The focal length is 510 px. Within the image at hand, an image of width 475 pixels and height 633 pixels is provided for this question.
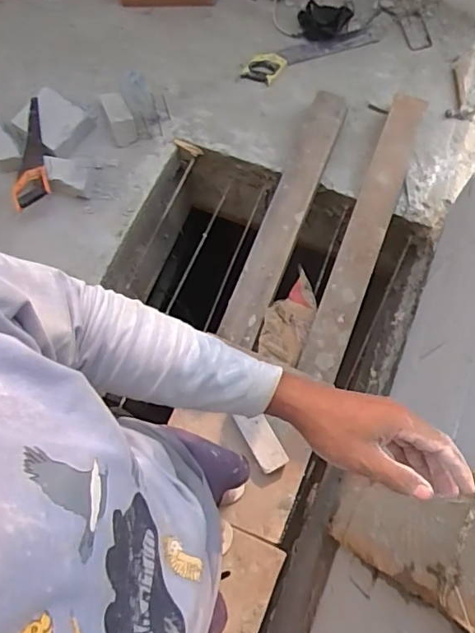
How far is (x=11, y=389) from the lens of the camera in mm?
270

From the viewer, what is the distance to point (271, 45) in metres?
1.817

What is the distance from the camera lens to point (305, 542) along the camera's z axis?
5.808ft

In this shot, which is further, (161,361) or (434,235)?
(434,235)

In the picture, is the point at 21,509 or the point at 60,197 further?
the point at 60,197

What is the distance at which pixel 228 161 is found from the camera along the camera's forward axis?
5.756ft

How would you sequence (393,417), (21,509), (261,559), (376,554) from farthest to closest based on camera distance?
1. (261,559)
2. (376,554)
3. (393,417)
4. (21,509)

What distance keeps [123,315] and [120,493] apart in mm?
179

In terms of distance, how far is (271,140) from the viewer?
171.8 centimetres

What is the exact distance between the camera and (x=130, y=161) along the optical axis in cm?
168.3

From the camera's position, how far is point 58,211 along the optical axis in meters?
1.631

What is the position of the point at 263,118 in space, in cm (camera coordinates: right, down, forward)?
(9.0, -67.8, 174.5)

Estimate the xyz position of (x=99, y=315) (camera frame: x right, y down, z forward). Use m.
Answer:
(-0.121, -0.001, 0.448)

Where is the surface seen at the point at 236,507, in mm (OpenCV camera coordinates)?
(-2, 515, 1393)

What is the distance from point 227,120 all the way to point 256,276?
0.633m

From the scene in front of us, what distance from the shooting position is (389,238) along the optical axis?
167.9 centimetres

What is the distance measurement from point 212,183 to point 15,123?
2.276 ft

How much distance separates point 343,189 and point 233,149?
0.403 meters

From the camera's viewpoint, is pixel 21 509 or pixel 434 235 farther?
pixel 434 235

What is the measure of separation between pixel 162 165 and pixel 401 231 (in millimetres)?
816

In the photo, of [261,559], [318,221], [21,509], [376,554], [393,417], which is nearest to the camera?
[21,509]

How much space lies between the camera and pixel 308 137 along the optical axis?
1634 mm

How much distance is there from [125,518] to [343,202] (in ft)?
4.941
